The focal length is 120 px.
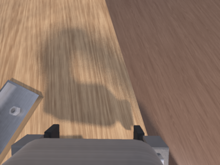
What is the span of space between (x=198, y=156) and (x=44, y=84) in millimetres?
870

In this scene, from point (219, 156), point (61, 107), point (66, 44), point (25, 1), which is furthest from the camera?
point (219, 156)

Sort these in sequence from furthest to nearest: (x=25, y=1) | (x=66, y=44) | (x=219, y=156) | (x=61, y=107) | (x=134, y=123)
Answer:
(x=219, y=156) → (x=25, y=1) → (x=66, y=44) → (x=61, y=107) → (x=134, y=123)

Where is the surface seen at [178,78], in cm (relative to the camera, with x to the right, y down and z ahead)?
(49.3, -3.0, 85.9)

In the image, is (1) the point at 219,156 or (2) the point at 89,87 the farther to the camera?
(1) the point at 219,156

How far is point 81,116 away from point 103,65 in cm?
9.2

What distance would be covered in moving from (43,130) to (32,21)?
0.261 meters

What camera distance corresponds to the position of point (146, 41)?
102.8 cm

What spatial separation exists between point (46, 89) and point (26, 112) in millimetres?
46

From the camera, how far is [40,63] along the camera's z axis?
0.770 ft

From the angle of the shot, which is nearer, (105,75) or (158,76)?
(105,75)

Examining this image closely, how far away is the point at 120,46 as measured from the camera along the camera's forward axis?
1.051 meters

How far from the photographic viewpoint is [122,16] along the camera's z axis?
118.8 cm

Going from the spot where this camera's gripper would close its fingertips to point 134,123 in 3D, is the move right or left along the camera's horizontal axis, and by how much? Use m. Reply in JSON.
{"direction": "right", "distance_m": 0.049}

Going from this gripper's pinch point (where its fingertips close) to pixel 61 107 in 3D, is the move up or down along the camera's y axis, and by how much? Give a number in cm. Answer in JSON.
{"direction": "up", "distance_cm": 1.9}

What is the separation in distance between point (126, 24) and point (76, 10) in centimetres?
97.0

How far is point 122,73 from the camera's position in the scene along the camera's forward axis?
0.196m

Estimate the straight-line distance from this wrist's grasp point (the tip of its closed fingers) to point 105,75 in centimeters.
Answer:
9.4

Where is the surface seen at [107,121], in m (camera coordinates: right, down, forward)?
(-0.003, 0.056, 0.171)

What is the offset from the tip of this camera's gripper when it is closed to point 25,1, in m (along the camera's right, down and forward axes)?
(-0.219, -0.283, 0.192)

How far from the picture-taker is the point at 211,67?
2.783 ft

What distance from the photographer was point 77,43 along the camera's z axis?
0.784 feet

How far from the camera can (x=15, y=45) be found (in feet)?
0.877

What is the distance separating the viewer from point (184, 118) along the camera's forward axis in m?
0.756

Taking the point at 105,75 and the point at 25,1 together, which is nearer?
the point at 105,75

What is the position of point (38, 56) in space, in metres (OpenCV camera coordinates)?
(-0.146, -0.053, 0.243)

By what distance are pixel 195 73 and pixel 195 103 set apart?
21.5 centimetres
